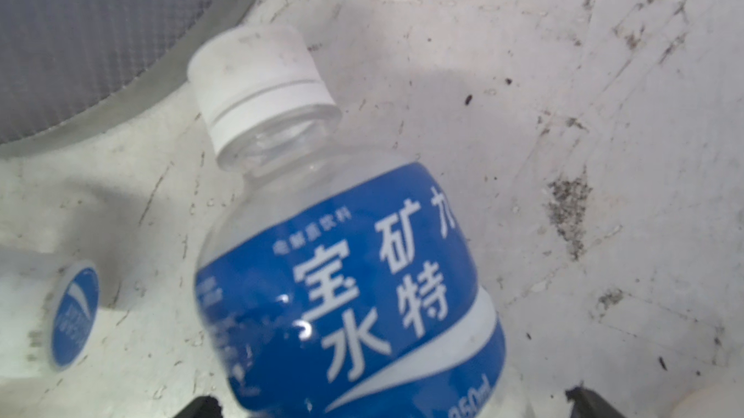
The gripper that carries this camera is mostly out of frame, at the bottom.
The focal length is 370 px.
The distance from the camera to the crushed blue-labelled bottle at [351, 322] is 6.4 cm.
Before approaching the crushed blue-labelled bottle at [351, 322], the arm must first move 0.6 cm left and 4.1 cm up.
